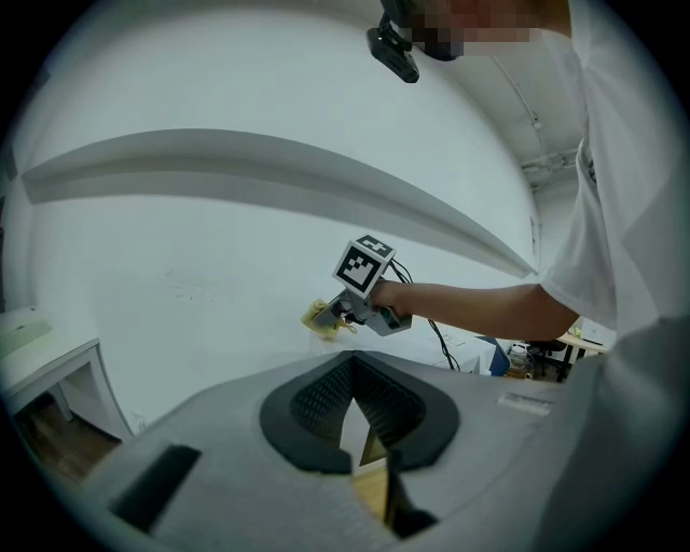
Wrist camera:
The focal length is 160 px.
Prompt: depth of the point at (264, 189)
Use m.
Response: 0.490

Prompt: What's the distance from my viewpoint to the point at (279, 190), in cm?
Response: 51.0

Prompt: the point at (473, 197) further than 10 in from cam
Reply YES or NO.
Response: YES

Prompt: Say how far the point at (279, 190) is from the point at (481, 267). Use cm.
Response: 134.6

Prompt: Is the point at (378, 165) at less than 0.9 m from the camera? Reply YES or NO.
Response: YES

